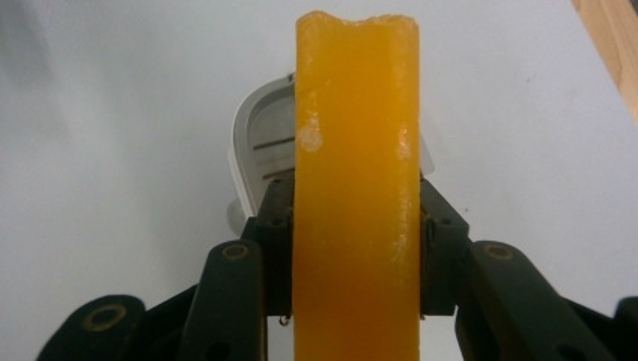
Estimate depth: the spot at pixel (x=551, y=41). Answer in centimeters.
22.1 cm
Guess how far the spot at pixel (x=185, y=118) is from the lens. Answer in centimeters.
21.2 cm
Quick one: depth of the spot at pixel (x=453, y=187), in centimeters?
21.0 cm
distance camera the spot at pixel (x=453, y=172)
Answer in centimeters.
21.1 cm
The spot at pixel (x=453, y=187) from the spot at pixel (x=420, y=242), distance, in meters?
0.145 m
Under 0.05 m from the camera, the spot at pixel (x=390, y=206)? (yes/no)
no
